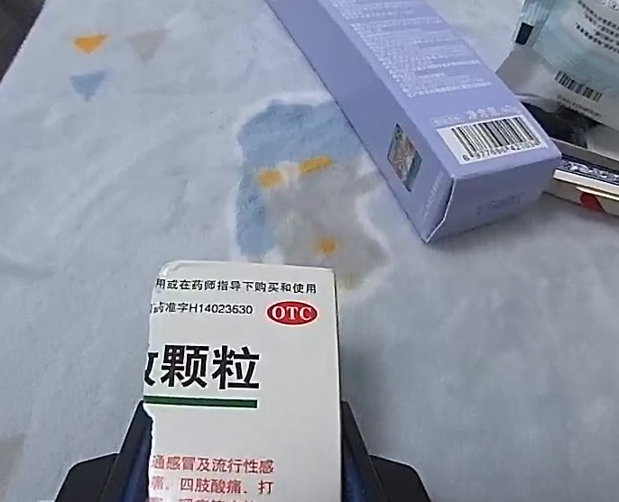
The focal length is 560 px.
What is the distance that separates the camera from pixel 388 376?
0.145 meters

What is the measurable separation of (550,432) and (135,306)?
12.2 centimetres

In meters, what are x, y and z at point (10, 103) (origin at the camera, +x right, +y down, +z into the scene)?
(-0.116, -0.060, 0.191)

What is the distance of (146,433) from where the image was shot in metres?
0.094

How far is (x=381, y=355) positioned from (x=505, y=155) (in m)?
0.067

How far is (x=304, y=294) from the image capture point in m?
0.112

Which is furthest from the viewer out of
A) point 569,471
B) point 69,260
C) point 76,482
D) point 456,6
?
point 456,6

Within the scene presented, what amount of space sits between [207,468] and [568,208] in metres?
0.157

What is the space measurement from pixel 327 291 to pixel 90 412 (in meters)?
0.070

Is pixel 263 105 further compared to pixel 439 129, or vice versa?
pixel 263 105

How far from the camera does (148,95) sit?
0.197 metres

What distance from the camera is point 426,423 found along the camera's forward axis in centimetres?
13.8

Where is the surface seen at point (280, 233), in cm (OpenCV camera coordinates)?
(-0.9, -0.5, 16.7)

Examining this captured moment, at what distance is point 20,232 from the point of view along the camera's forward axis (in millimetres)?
158

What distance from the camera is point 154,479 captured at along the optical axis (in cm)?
8.9

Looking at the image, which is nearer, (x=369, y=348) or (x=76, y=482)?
(x=76, y=482)

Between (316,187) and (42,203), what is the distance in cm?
9.0

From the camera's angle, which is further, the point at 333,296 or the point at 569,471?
the point at 569,471

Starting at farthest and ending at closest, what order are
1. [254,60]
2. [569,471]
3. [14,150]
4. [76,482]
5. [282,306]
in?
1. [254,60]
2. [14,150]
3. [569,471]
4. [282,306]
5. [76,482]

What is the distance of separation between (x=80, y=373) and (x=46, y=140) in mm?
92

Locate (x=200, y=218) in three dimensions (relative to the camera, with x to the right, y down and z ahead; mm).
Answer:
(-33, -10, 168)

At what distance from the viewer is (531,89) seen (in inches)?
7.81

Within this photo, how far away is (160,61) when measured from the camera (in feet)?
0.685
